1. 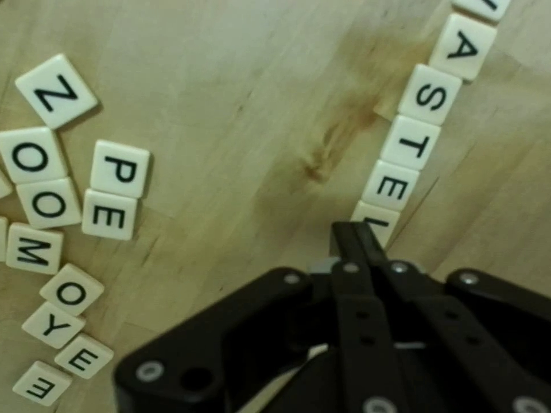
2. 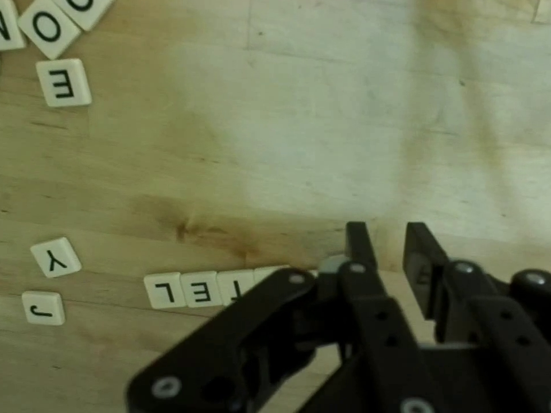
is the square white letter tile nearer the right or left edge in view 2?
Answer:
Left
